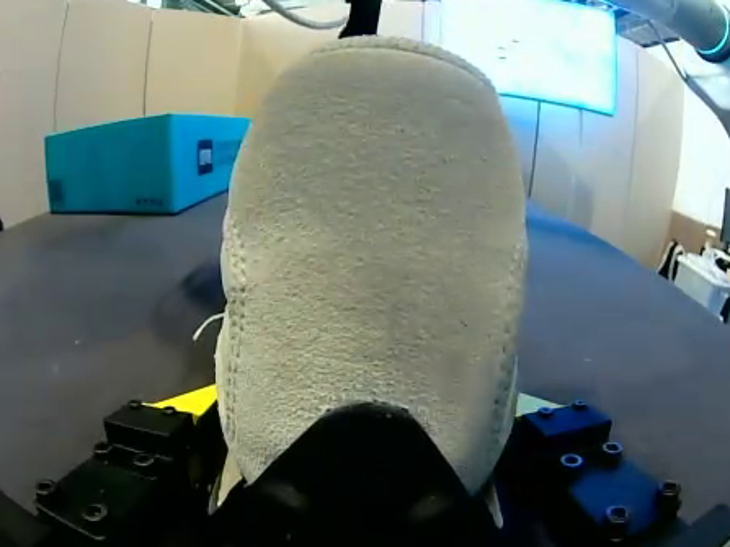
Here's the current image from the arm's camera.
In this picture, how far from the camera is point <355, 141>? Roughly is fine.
Around 77 mm.
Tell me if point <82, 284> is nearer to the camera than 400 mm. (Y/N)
Y
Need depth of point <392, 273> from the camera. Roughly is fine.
That's 78 mm.
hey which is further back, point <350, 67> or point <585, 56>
Point <585, 56> is the more distant one.
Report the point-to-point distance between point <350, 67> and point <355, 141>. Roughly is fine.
Roughly 21 mm in a straight line.
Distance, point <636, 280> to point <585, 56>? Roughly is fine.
About 1845 mm apart.
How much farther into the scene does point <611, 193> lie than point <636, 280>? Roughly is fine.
The gap is 1619 mm.
